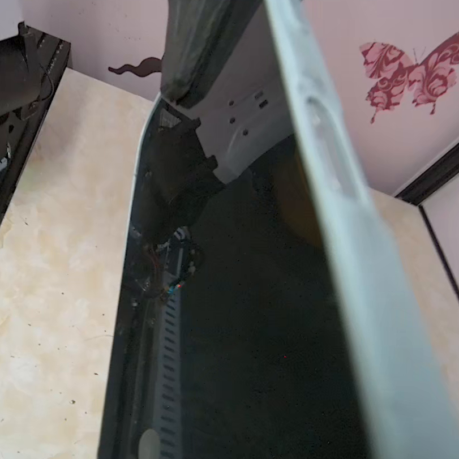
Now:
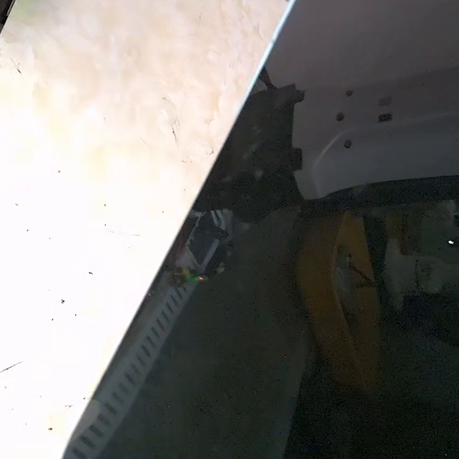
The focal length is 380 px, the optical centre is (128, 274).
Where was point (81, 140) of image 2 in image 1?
[79, 266]
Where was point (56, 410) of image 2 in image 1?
out of view
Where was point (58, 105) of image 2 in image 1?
[58, 243]
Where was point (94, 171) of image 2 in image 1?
[92, 289]
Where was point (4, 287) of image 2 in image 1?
[22, 395]
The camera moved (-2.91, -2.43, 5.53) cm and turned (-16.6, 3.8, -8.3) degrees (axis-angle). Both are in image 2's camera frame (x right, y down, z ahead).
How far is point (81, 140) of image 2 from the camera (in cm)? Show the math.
In image 1: (79, 266)
Lens distortion: small, but non-square pixels can throw off triangulation
Depth ≈ 34.7 cm
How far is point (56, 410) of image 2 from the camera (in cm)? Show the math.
In image 1: out of view, so can't triangulate
Depth ≈ 28.5 cm
